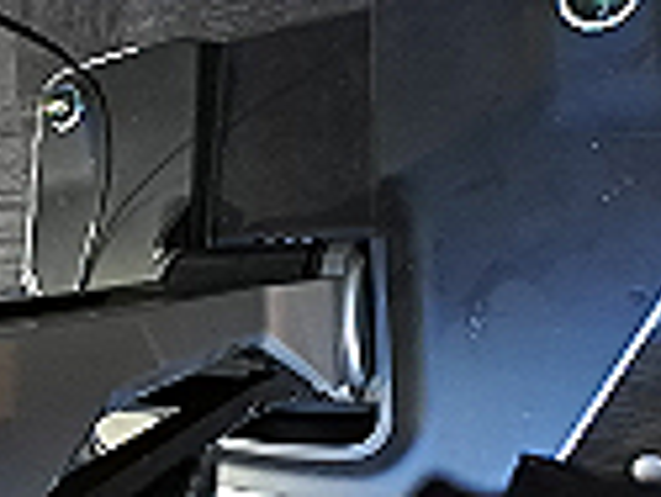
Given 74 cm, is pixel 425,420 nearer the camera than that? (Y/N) Y.
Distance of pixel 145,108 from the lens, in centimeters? Roughly 50.0 cm from the viewpoint.
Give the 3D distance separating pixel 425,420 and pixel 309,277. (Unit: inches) Roughly 6.3 in.
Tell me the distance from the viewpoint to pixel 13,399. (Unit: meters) The camera is 0.108 m from pixel 13,399.
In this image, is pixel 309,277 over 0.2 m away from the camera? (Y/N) Y.
